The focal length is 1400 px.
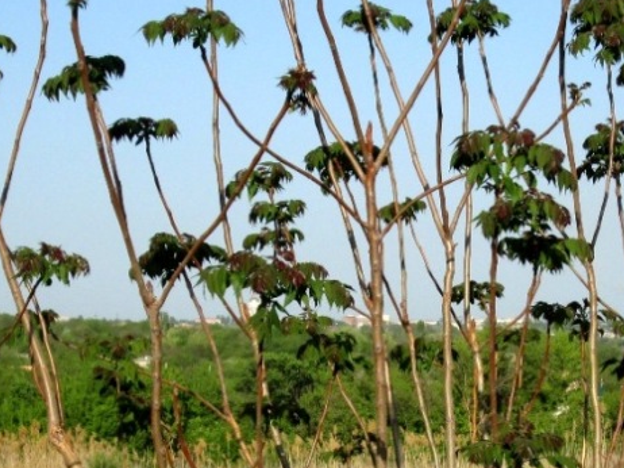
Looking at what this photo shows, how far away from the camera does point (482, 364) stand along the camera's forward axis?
233 inches

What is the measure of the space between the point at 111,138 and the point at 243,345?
133cm

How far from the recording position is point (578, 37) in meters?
5.08

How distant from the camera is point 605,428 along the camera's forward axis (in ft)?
18.8

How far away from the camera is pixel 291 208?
5.19m

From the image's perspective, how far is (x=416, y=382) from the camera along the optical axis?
5150 mm

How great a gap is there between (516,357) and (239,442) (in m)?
1.26

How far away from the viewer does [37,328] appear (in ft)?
15.5

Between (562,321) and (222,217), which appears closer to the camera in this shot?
(222,217)

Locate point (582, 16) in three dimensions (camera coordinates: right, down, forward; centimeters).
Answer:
(95, -76, 495)

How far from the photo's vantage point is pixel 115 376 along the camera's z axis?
503cm

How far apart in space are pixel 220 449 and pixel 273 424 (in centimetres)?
603

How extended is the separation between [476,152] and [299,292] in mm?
737

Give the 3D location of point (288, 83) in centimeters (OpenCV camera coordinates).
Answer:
(-8, -52, 497)

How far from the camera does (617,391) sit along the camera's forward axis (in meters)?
6.99

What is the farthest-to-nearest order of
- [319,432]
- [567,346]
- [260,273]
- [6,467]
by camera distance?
1. [6,467]
2. [567,346]
3. [319,432]
4. [260,273]

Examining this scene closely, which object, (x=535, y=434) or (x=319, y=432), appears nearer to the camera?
(x=535, y=434)

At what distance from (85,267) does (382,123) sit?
1189mm

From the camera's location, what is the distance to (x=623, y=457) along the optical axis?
4884 mm

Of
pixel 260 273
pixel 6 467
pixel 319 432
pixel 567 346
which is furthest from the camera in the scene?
pixel 6 467

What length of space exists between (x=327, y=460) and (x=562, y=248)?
1.86 m

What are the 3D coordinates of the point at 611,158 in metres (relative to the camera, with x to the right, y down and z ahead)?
(1.11, -0.28, 5.19)
